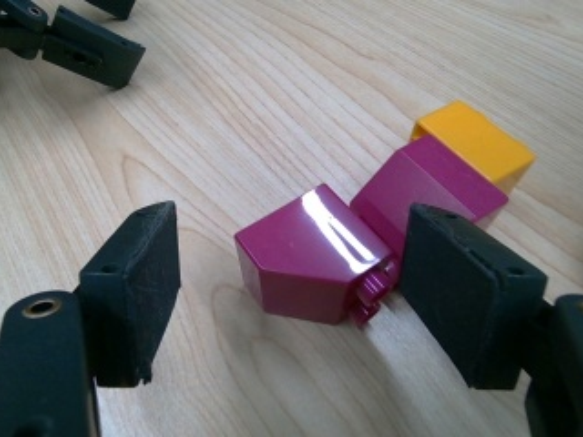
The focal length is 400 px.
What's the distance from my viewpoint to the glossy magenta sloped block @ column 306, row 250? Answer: 104 mm
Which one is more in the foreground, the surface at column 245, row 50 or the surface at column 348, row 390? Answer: the surface at column 348, row 390
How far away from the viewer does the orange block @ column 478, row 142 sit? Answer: 127 mm
